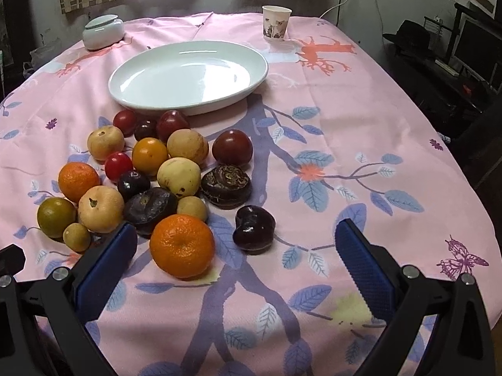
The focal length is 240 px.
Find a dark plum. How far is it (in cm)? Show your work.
Position in the image: (254, 229)
Edge pixels: (235, 227), (274, 233)
Span in pixels = sqrt((274 - 235)**2 + (233 - 227)**2) = 39 px
Physical span ~ 2.9 cm
Distance from the camera = focal length * physical span / span in pixels = 240 * 2.9 / 39 = 17.8 cm
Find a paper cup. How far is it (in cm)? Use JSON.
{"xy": [276, 22], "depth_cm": 49.8}
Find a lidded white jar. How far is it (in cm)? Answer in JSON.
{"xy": [103, 33], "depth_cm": 54.4}
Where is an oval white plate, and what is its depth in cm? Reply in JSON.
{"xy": [187, 77], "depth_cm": 38.3}
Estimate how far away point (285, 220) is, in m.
0.20
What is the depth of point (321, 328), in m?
0.12
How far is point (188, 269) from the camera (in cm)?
14.3
